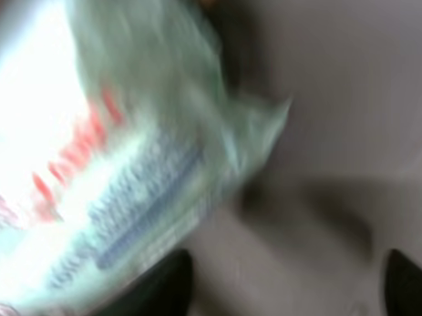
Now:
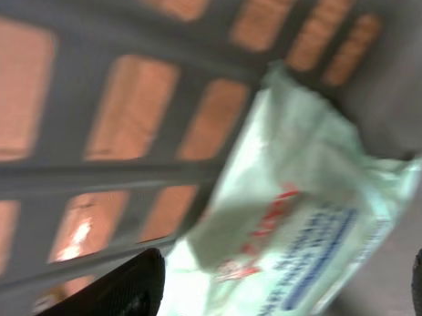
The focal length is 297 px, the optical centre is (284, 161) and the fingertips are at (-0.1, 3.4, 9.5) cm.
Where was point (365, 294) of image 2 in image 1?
[206, 250]
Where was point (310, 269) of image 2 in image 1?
[135, 219]
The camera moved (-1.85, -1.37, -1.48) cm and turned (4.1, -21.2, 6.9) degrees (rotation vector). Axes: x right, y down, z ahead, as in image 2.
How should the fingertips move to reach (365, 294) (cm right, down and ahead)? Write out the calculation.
Match in image 1: (206, 250)
Lens distortion: small
Without the rotation = (206, 250) rotated by (-4.1, 21.2, -6.9) degrees = (330, 274)
Parallax in x = 330 - 365 = -35 px
Pixels from centre = 330 - 284 = 46 px
Depth = (focal length * move right - pixels from centre * move ahead) / parallax = (297 * (-1.85) - 46 * (-1.48)) / (-35) = (-549.45 - (-68.08)) / (-35) = -481.37 / (-35) = 13.8 cm
Right of the camera = (x - centre x) * depth / focal length = (365 - 284) * 13.8 / 297 = 3.8 cm
Down from the camera = (y - centre y) * depth / focal length = (294 - 161) * 13.8 / 297 = 6.2 cm
Offset = (right, down, depth) - fingertips = (3.8, 6.2, 13.8) - (-0.1, 3.4, 9.5) = (3.9, 2.8, 4.3) cm
Between the fingers? no
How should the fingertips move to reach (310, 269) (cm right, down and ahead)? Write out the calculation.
Match in image 1: (135, 219)
Lens distortion: small
Without the rotation = (135, 219) rotated by (-4.1, 21.2, -6.9) degrees = (262, 244)
Parallax in x = 262 - 310 = -48 px
Pixels from centre = 262 - 284 = -22 px
Depth = (focal length * move right - pixels from centre * move ahead) / parallax = (297 * (-1.85) - (-22) * (-1.48)) / (-48) = (-549.45 - 32.56) / (-48) = -582.01 / (-48) = 12.1 cm
Right of the camera = (x - centre x) * depth / focal length = (310 - 284) * 12.1 / 297 = 1.1 cm
Down from the camera = (y - centre y) * depth / focal length = (269 - 161) * 12.1 / 297 = 4.4 cm
Offset = (right, down, depth) - fingertips = (1.1, 4.4, 12.1) - (-0.1, 3.4, 9.5) = (1.2, 1.0, 2.6) cm
Between the fingers? no
